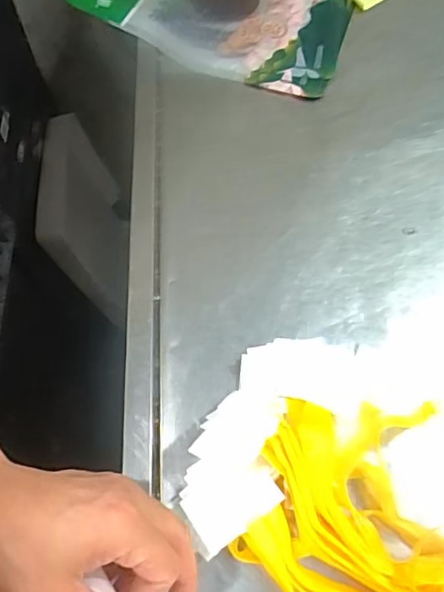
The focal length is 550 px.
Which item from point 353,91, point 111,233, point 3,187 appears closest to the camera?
point 353,91

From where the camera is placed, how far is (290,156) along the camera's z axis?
0.526 meters

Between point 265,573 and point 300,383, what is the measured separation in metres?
0.128

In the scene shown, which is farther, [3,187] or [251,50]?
[3,187]

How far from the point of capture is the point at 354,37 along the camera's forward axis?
605mm

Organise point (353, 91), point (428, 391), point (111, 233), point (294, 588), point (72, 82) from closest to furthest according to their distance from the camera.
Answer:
point (294, 588), point (428, 391), point (353, 91), point (72, 82), point (111, 233)

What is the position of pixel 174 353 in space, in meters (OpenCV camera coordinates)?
(-0.037, 0.045, 0.438)

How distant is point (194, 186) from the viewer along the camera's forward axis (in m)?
0.512

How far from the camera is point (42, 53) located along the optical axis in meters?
0.995

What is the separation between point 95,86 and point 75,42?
10.5 cm

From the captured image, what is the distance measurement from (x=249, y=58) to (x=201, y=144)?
0.126 m

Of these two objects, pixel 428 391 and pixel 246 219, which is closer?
pixel 428 391

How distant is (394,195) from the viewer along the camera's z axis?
507 millimetres

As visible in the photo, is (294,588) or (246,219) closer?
(294,588)

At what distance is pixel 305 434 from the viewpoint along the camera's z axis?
1.293 ft

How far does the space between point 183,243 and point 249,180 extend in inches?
3.64

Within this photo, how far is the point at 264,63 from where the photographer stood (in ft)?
1.908

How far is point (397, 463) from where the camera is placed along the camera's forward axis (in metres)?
0.408

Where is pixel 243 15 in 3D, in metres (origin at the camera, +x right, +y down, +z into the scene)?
(0.024, -0.318, 0.609)

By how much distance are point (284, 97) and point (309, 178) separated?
0.109 m

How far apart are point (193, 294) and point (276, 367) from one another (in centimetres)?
9.4

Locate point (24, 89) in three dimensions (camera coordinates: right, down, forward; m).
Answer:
(-0.362, -0.378, 0.984)

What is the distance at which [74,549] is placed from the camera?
280 millimetres
